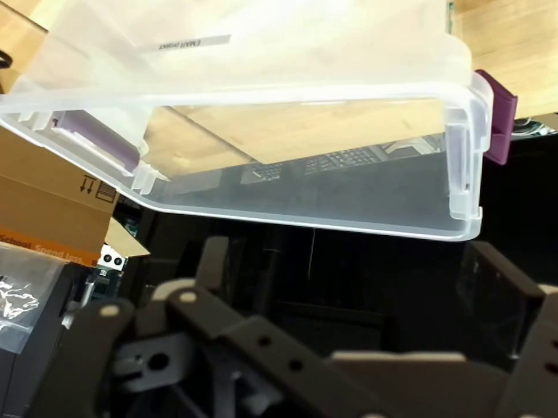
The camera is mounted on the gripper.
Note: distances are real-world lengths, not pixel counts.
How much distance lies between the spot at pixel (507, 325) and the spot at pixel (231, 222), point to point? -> 112.8 cm.
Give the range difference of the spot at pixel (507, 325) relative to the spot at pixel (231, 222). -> -110.9 cm.
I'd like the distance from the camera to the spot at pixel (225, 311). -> 10.7 cm.
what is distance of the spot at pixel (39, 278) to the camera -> 90.2 cm.
